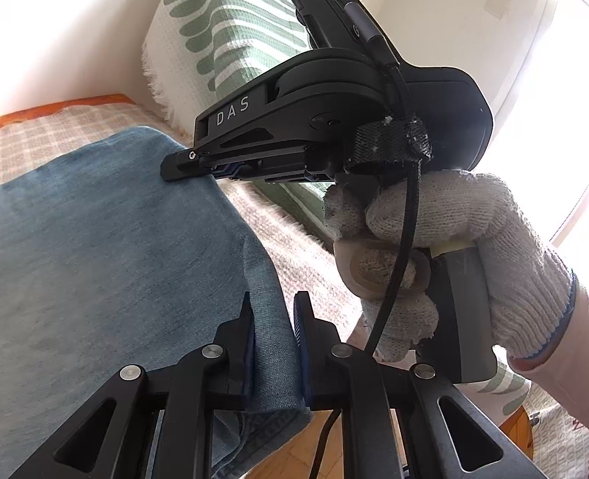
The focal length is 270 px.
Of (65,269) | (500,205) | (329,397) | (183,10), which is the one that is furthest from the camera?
(183,10)

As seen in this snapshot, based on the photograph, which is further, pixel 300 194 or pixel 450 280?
pixel 300 194

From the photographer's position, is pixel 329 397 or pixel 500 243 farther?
pixel 500 243

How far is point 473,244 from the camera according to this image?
0.104 metres

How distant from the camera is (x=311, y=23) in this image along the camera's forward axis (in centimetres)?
10.3

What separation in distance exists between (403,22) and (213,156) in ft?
4.361

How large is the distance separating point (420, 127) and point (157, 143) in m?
0.192

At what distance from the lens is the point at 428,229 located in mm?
98

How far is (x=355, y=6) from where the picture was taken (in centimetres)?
9.6

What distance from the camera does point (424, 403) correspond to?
0.056 meters

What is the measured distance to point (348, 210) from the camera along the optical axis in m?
0.121

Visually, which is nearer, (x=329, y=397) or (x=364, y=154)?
(x=329, y=397)

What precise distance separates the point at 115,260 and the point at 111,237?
1.7cm

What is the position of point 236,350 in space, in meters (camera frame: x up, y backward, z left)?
(-0.036, -0.081, 0.018)

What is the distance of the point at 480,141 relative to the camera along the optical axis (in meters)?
0.082

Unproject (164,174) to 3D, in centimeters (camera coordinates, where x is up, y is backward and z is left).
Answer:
(4.5, -16.8, 9.1)

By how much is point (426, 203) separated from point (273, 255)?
22.4cm

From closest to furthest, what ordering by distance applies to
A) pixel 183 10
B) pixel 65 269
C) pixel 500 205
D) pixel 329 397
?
1. pixel 329 397
2. pixel 500 205
3. pixel 65 269
4. pixel 183 10

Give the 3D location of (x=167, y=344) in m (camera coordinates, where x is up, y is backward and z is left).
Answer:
(-0.056, -0.123, 0.066)

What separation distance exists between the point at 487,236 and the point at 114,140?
260 millimetres

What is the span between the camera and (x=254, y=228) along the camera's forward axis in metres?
0.326

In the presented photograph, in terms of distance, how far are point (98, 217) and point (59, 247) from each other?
0.117ft

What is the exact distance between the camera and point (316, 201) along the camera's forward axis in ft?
1.277
